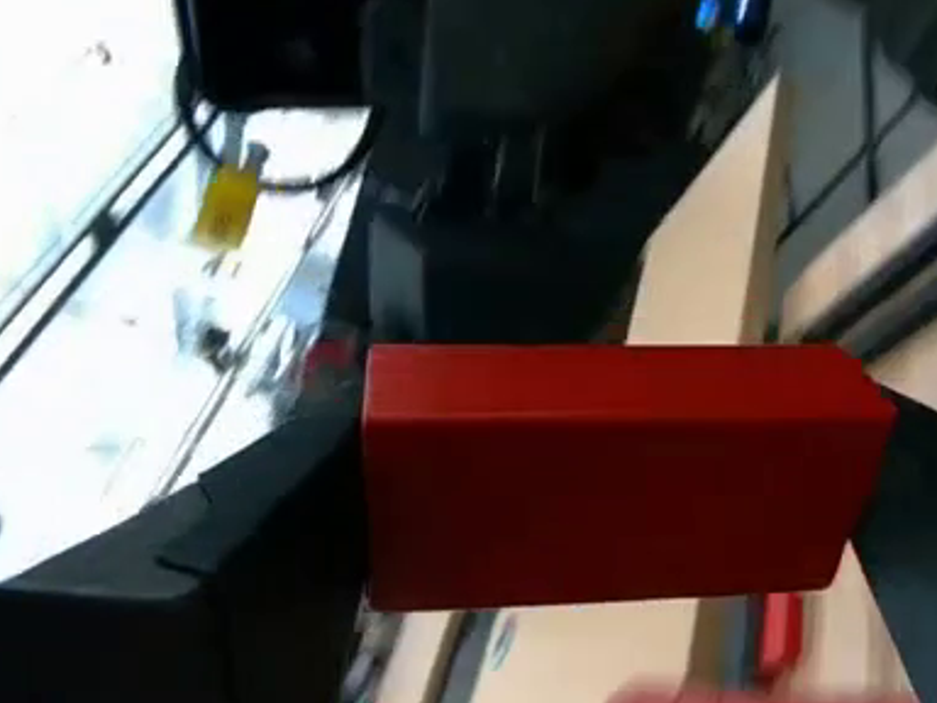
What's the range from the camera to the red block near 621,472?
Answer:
Close to 3.5 inches.
